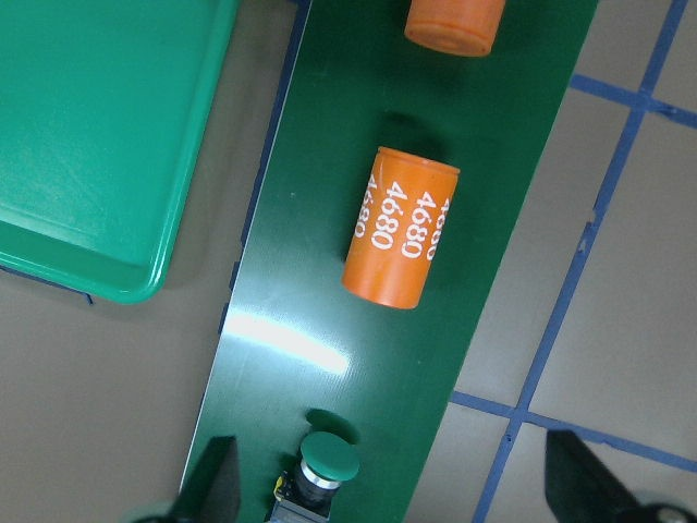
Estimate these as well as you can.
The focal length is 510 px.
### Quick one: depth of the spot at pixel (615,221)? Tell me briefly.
Roughly 36.7 cm from the viewpoint.

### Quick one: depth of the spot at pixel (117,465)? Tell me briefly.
Roughly 41.5 cm from the viewpoint.

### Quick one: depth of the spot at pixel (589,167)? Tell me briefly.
Roughly 35.9 cm from the viewpoint.

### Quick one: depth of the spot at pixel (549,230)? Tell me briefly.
Roughly 36.9 cm from the viewpoint.

